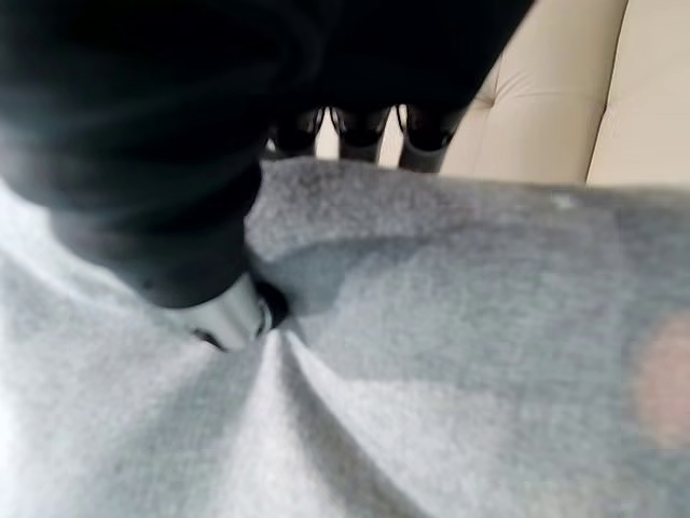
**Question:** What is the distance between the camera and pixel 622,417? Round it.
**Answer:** 8 centimeters from the camera.

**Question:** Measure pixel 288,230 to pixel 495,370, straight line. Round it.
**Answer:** Roughly 7 centimeters.

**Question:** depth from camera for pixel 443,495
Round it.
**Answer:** It's about 10 centimeters away.

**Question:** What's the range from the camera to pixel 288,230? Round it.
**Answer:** Approximately 11 centimeters.

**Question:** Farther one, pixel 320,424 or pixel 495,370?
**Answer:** Pixel 320,424 is farther.

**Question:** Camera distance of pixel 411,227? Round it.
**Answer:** Around 10 centimeters.

